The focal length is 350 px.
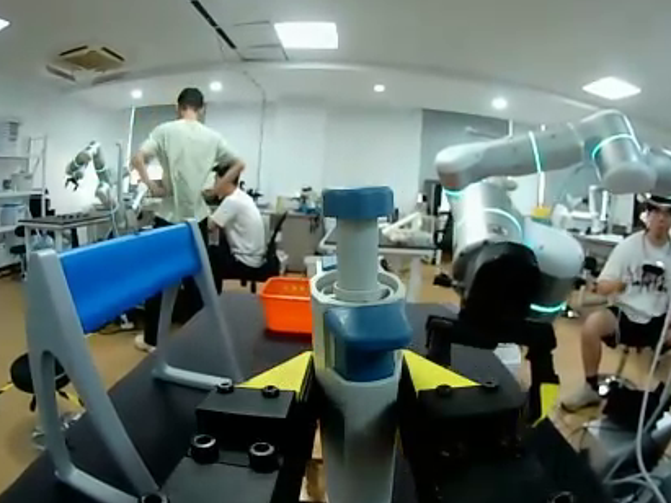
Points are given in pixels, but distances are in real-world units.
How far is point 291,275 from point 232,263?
5.577 ft

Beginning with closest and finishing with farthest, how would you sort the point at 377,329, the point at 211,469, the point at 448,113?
the point at 211,469, the point at 377,329, the point at 448,113

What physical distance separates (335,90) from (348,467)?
5.22m

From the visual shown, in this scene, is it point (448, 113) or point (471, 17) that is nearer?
point (471, 17)

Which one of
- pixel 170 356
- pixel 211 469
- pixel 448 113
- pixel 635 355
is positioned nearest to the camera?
pixel 211 469

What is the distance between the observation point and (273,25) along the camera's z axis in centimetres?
275.5

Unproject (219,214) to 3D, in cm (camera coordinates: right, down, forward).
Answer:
(-88.9, -27.0, 254.4)

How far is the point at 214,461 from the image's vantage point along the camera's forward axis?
0.07 metres

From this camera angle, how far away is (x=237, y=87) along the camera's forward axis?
4492 millimetres

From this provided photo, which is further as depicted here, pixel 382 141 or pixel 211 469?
pixel 382 141

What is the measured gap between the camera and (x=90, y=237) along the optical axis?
4.54 meters

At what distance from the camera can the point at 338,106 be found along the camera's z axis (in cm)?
530.8

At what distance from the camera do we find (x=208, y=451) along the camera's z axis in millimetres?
70

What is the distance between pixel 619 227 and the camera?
3.69m

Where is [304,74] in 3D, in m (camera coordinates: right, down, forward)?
(-0.418, -2.233, 3.976)

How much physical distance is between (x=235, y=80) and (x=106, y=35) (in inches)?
80.26

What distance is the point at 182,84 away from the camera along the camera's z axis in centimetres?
412.1

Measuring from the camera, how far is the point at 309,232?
4.26 m

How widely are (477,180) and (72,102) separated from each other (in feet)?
18.88

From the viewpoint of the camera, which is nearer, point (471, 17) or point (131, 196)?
point (471, 17)

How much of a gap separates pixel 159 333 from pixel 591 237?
12.436 feet

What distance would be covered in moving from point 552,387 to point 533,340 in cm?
5.8

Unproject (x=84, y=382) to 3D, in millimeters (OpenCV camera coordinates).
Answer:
(-193, 104, 200)
